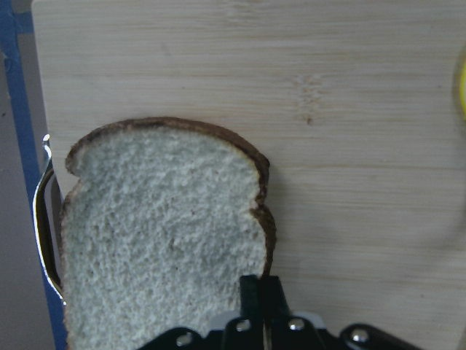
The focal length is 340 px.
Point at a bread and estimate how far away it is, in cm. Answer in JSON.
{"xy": [167, 220], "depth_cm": 15.0}
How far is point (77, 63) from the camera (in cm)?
15.0
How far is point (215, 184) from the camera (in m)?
0.142
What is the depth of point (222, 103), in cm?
14.8
